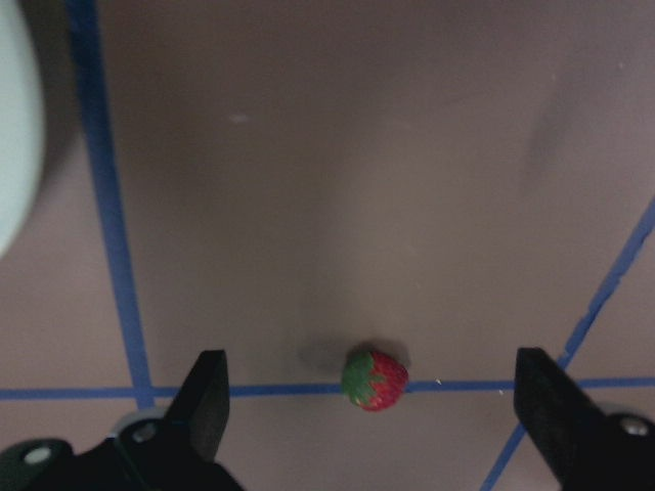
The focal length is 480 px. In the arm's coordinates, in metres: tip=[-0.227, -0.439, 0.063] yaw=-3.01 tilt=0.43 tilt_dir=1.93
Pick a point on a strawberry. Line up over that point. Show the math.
Strawberry: at (374, 381)
Spot straight below the gripper: (348, 244)
Gap right in the image ≈ 0.011 m
Gap up in the image ≈ -0.070 m
Image right, in the arm's axes = (cos(yaw), sin(yaw)) = (cos(-3.01), sin(-3.01)) = (-0.991, -0.131)
Image up, in the arm's axes = (-sin(yaw), cos(yaw)) = (0.131, -0.991)
Move = gap right × image right + gap up × image up = 0.011 × (-0.991, -0.131) + (-0.070) × (0.131, -0.991) = (-0.020, 0.068) m
Target = tip + move = (-0.227, -0.439) + (-0.020, 0.068) = (-0.247, -0.371) m
Distance to move = √((-0.020)² + 0.068²) = 0.071 m
Lined up to begin with (within 0.02 m)? 0.071 ≥ 0.02, so no
